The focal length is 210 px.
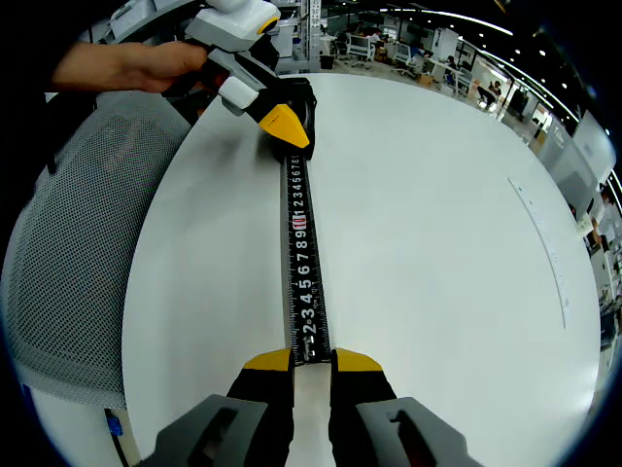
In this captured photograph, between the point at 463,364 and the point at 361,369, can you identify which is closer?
the point at 361,369

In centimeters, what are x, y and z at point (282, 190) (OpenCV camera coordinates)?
(-3.0, -5.6, 19.0)

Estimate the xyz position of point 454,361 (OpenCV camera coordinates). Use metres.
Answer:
(0.115, 0.092, 0.120)

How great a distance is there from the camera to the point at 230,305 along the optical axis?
14.2cm

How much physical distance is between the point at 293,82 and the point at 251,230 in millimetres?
167

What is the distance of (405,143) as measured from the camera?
248mm

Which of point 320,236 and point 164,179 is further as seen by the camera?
point 164,179

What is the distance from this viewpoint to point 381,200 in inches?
7.55

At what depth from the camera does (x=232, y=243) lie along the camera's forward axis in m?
0.17

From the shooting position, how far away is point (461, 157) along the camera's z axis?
0.25 m

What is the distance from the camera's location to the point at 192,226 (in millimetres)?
176

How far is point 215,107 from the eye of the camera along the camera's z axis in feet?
1.06

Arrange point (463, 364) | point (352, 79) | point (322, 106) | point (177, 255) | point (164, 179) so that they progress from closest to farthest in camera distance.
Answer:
point (463, 364) → point (177, 255) → point (164, 179) → point (322, 106) → point (352, 79)

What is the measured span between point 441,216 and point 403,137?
150 mm

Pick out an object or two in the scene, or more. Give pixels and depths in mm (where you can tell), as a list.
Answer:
- grey mesh chair [69, 244]
- case [303, 97]: 173 mm
- blade [301, 258]: 138 mm

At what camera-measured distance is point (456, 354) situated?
4.82 inches

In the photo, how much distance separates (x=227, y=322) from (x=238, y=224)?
87mm
